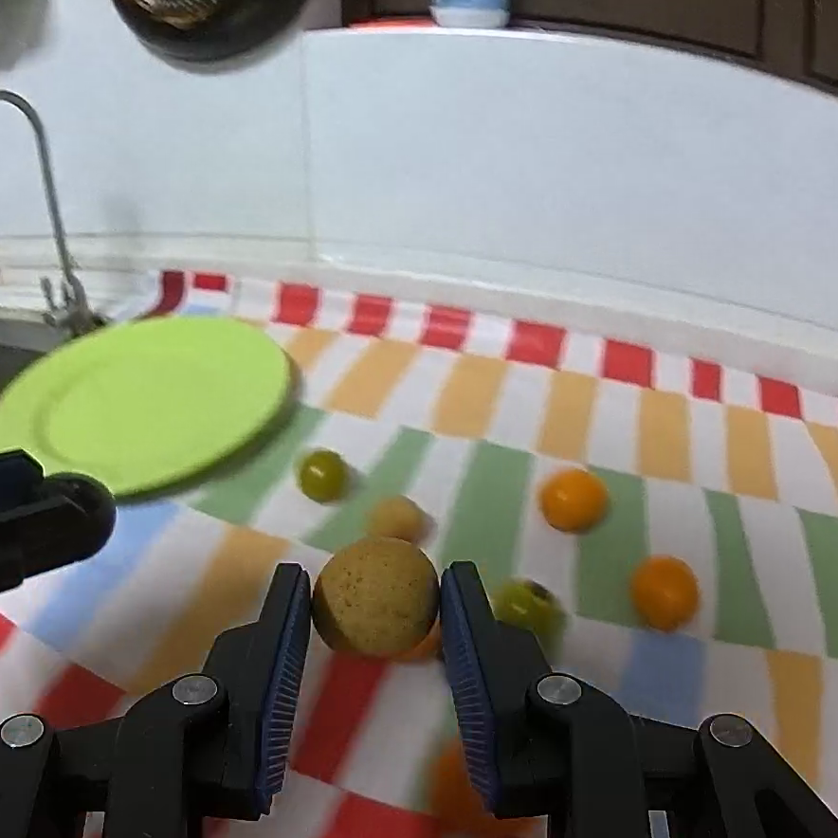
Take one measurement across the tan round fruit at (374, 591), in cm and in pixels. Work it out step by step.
Physical size ≈ 2.6 cm
Edges: (374, 537), (374, 656)
Apparent size = 656 - 537 = 119 px
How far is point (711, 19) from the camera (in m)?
0.329
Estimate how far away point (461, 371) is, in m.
0.430
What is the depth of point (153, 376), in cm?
41.8
